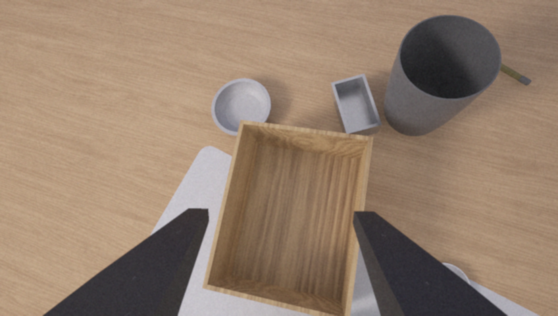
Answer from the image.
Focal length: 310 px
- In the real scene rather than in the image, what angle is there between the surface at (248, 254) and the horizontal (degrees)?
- 0°
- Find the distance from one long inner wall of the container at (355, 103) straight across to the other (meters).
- 0.040 m
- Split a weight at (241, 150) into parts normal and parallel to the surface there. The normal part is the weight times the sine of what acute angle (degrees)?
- 1°
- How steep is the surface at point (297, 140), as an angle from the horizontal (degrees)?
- 90°
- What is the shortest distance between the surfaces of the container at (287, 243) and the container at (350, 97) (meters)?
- 0.020 m
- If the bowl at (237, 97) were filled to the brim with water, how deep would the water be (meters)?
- 0.018 m
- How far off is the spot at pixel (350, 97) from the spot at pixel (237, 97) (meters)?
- 0.172 m
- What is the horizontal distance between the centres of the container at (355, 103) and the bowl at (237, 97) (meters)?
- 0.165 m
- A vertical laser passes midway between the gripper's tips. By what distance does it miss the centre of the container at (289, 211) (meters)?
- 0.031 m
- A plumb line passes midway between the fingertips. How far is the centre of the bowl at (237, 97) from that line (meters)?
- 0.208 m
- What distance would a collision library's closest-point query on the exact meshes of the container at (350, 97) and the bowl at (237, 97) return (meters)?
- 0.090 m
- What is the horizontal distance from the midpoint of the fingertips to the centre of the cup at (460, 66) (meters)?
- 0.223 m
